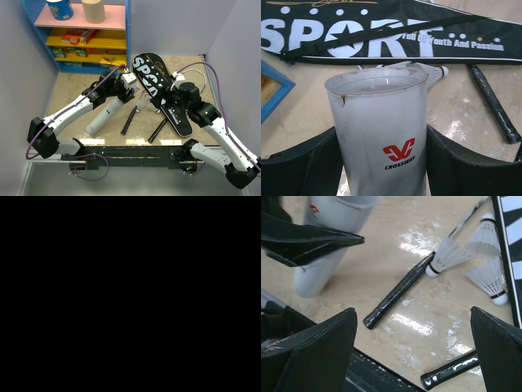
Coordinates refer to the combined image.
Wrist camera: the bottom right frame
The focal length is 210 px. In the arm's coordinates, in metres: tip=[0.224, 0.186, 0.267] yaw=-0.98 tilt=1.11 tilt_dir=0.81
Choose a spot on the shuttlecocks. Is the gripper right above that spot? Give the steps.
Shuttlecocks: pixel (448, 254)
Spot straight below the gripper: (470, 319)
Gap right in the image ≈ -0.023 m
Gap up in the image ≈ 0.108 m
Image right, in the arm's axes = (cos(yaw), sin(yaw)) = (cos(-0.98), sin(-0.98)) = (0.557, -0.830)
Image up, in the arm's axes = (-sin(yaw), cos(yaw)) = (0.830, 0.557)
Move = gap right × image right + gap up × image up = -0.023 × (0.557, -0.830) + 0.108 × (0.830, 0.557) = (0.077, 0.079) m
New position = tip + move = (0.224, 0.186) + (0.077, 0.079) = (0.301, 0.265) m
Length of the move = √(0.077² + 0.079²) = 0.110 m
Lined up (within 0.02 m)? 0.110 ≥ 0.02, so no
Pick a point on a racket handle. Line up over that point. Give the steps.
Racket handle: pixel (398, 292)
Spot straight below the gripper: (470, 319)
Gap right in the image ≈ -0.133 m
Gap up in the image ≈ 0.053 m
Image right, in the arm's axes = (cos(yaw), sin(yaw)) = (cos(-0.98), sin(-0.98)) = (0.557, -0.830)
Image up, in the arm's axes = (-sin(yaw), cos(yaw)) = (0.830, 0.557)
Move = gap right × image right + gap up × image up = -0.133 × (0.557, -0.830) + 0.053 × (0.830, 0.557) = (-0.030, 0.140) m
New position = tip + move = (0.224, 0.186) + (-0.030, 0.140) = (0.194, 0.326) m
Length of the move = √((-0.030)² + 0.140²) = 0.143 m
Already lined up (within 0.02 m)? 0.143 ≥ 0.02, so no
